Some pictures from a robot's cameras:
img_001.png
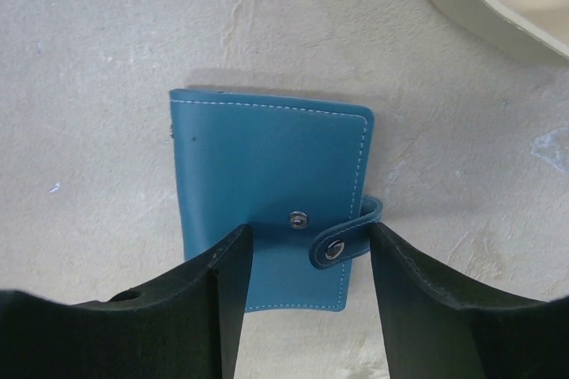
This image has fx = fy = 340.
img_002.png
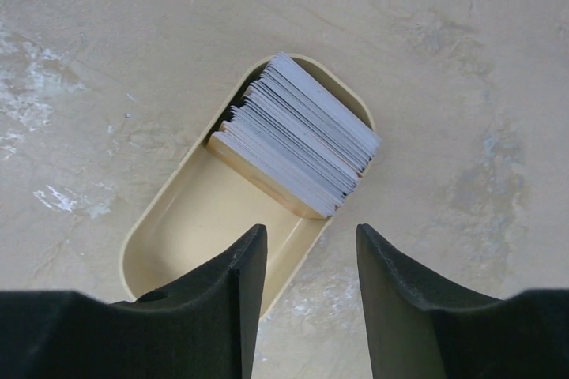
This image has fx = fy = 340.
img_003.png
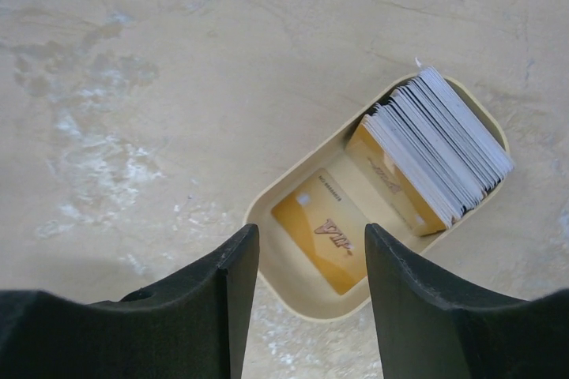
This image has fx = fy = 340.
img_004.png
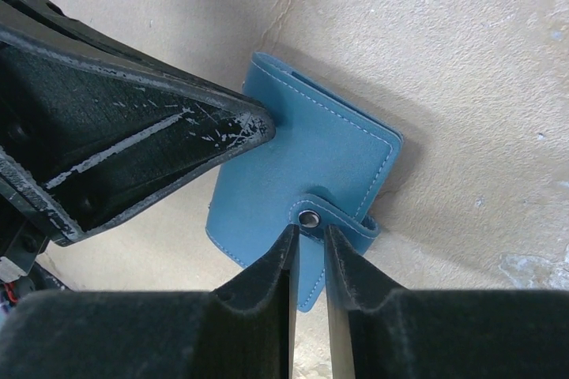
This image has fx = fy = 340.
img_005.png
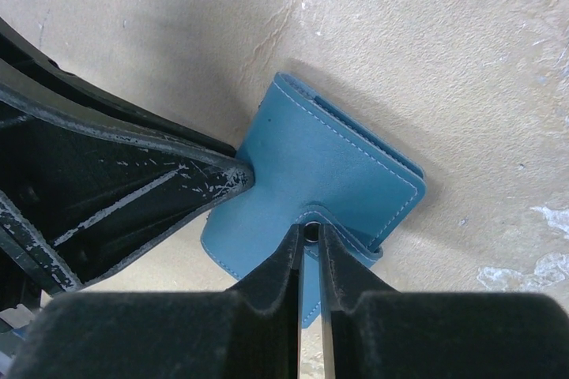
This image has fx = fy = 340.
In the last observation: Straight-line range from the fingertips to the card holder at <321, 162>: 30 mm.
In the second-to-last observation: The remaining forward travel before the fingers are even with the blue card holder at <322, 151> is 21 mm.
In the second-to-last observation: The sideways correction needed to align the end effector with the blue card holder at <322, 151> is 5 mm to the right.
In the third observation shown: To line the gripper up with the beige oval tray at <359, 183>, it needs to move 37 mm to the right.
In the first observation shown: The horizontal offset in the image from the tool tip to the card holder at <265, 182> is 19 mm to the left.
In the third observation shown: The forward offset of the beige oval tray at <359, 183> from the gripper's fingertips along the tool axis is 97 mm.
